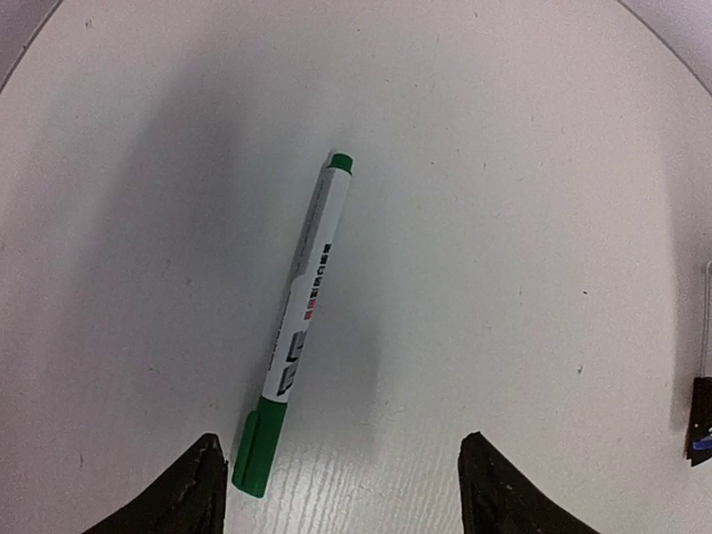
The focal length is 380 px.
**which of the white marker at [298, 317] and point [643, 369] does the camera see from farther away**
Point [643, 369] lies farther out.

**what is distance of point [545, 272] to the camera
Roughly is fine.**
18 centimeters.

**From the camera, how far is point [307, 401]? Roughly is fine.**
I'd estimate 14 centimeters.

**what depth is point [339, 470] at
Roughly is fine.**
14 centimeters, roughly.

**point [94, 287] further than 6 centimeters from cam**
yes

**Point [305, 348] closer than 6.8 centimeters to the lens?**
no

